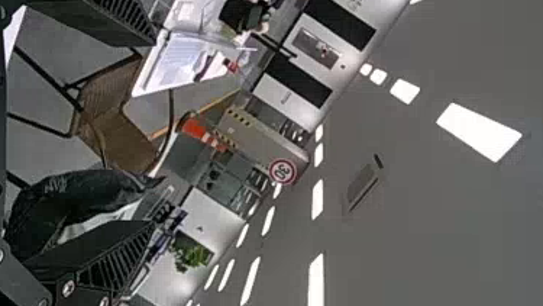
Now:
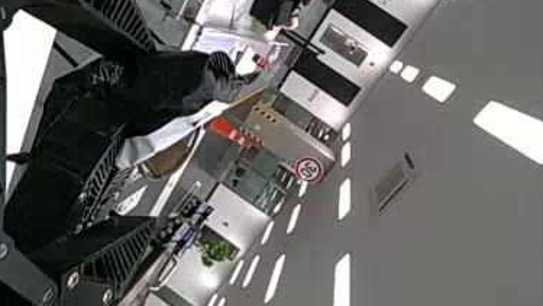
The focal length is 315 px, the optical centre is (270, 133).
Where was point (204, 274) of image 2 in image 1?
[178, 280]
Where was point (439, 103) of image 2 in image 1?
[405, 105]
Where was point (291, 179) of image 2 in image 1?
[266, 181]
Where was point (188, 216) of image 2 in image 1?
[161, 222]
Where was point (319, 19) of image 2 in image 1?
[291, 23]
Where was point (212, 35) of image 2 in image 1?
[180, 40]
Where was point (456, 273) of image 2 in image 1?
[422, 267]
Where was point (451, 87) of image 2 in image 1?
[416, 90]
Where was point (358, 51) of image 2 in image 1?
[329, 54]
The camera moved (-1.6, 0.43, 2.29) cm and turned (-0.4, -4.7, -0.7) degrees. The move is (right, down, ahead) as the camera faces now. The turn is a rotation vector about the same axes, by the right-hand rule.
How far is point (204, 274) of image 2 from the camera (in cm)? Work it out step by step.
In image 1: (178, 280)
Lens distortion: small
Without the rotation = (178, 280) rotated by (0.4, 4.7, 0.7) degrees = (204, 273)
Shift in y = 273 − 274 = -1 px, too small to triangulate
Estimated depth ≈ 953.6 cm
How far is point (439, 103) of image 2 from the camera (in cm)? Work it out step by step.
In image 1: (405, 105)
Lens distortion: small
Without the rotation = (405, 105) rotated by (0.4, 4.7, 0.7) degrees = (437, 103)
Shift in x = 437 − 439 = -2 px, too small to triangulate
Estimated depth ≈ 430.6 cm
